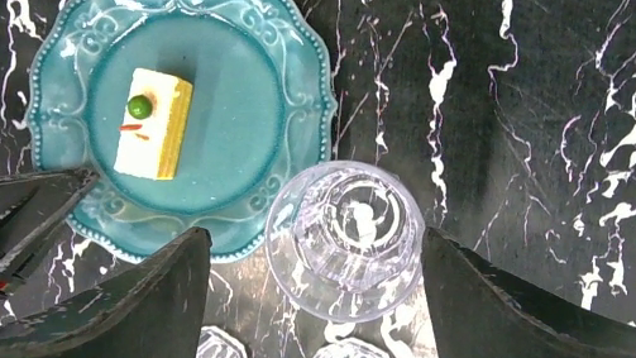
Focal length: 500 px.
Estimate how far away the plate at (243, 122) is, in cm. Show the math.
Physical size ~ 20.4 cm
Edge pixels: (28, 108), (335, 108)
Size in pixels = 335 - 28 = 307 px
Distance from the camera = focal length * physical size / size in pixels = 500 * 20.4 / 307 = 33.2 cm
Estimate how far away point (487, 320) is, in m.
0.092
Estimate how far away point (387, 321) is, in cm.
34.2
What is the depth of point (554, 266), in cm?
31.5
